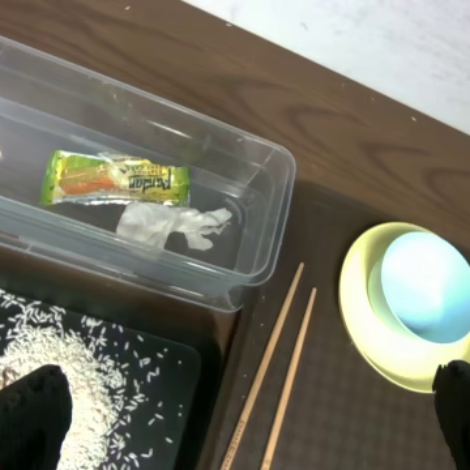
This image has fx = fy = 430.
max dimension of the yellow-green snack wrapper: 13.2 cm.
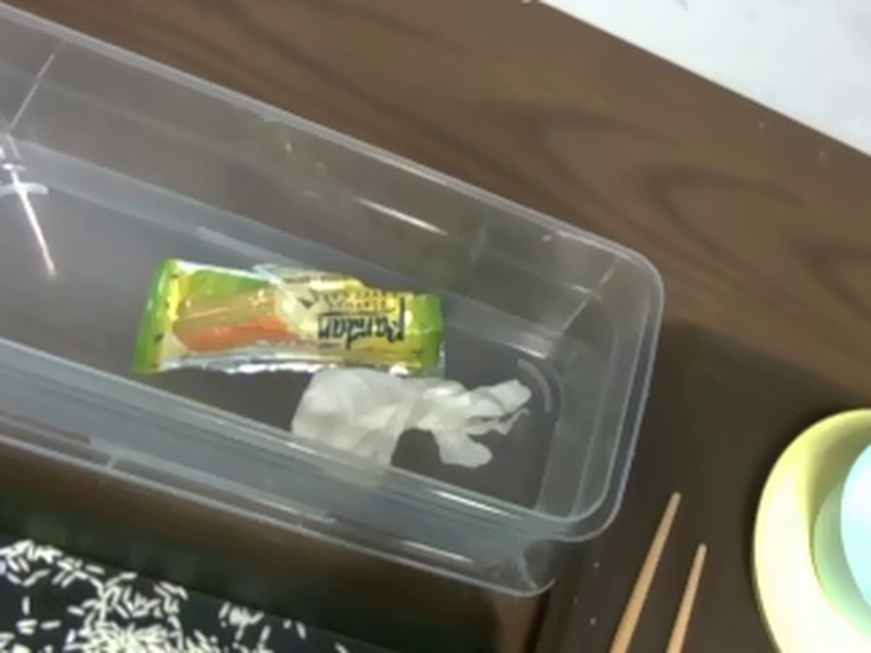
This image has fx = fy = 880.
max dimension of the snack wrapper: 13.1 cm.
